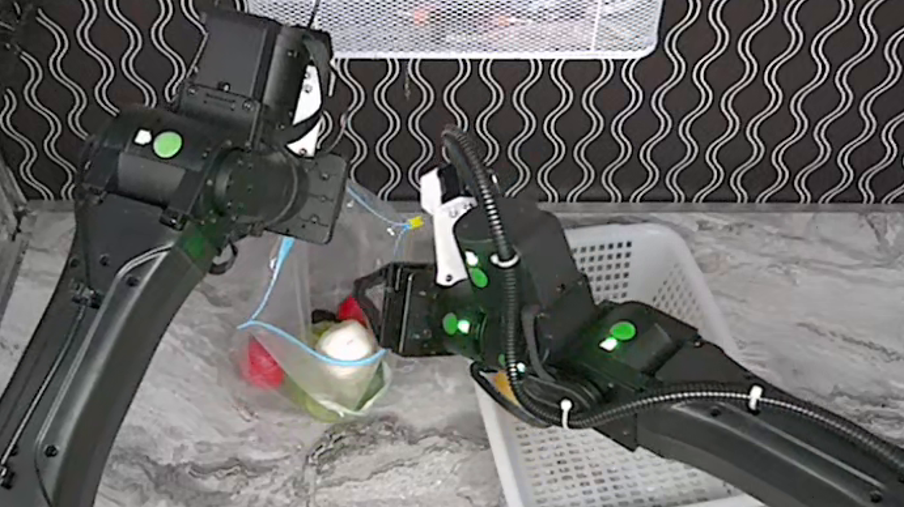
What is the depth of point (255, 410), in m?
1.047
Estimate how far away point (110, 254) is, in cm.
50.5
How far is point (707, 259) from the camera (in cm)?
117.9
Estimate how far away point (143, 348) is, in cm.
51.6
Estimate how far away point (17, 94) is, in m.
1.144
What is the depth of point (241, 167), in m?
0.536
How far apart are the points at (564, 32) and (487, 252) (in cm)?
40.6
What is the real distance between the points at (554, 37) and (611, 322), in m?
0.402
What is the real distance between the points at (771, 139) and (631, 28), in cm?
36.5
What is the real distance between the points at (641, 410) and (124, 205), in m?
0.309
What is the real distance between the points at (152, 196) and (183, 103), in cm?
9.4
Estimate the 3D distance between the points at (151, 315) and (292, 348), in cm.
26.0
